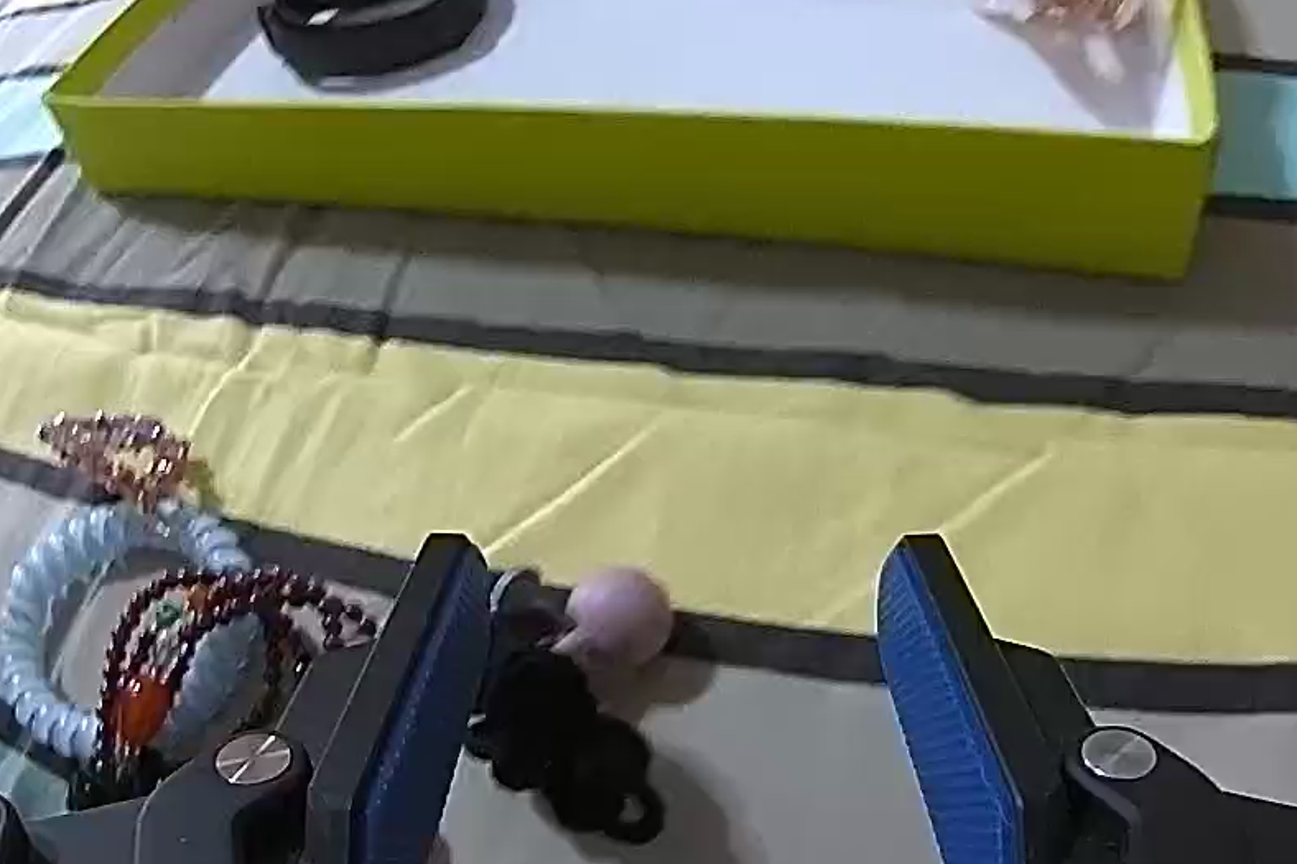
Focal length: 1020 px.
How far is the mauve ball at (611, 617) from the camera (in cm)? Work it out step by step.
Physical size: about 1.4 cm
Edges: (570, 617), (672, 617)
Apparent size = 672 - 570 = 102 px
Depth = focal length * physical size / apparent size = 1020 * 1.4 / 102 = 14.0 cm
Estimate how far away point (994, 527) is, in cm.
14.7
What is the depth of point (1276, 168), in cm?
18.7
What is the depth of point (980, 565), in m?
0.143
